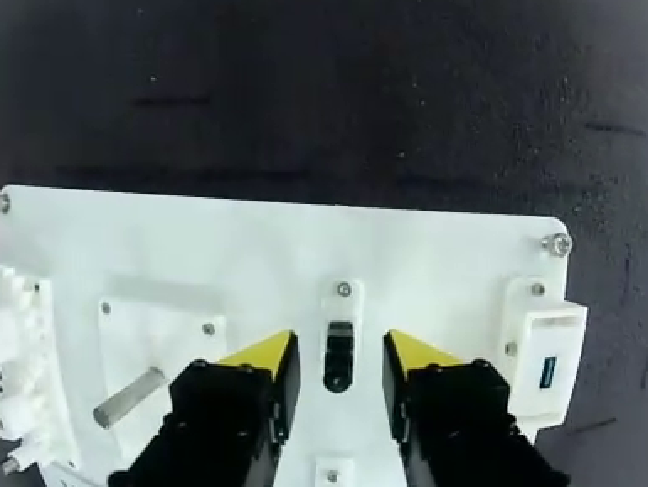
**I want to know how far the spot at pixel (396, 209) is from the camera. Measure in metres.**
0.127

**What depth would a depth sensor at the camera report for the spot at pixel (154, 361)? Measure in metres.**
0.131

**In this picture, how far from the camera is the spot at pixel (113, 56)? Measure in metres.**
0.138

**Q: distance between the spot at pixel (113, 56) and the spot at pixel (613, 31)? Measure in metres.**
0.269

